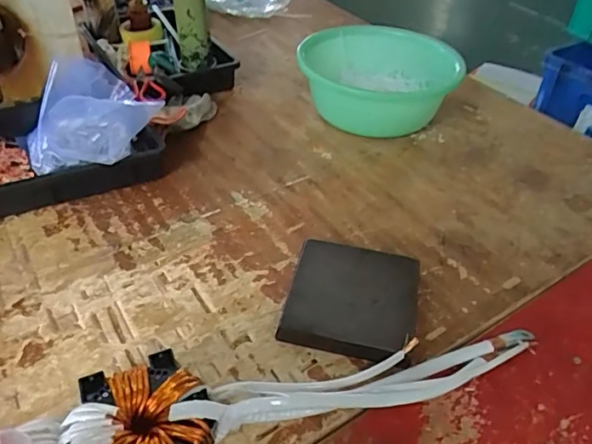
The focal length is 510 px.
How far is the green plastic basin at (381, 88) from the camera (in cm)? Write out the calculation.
Endpoints: (299, 68), (466, 69)
Real size: about 33.2 cm
Size in pixels = sqrt((466 - 299)^2 + (69 - 68)^2) = 167 px
Distance = focal length * real size / size in pixels = 510 * 33.2 / 167 = 101.4 cm
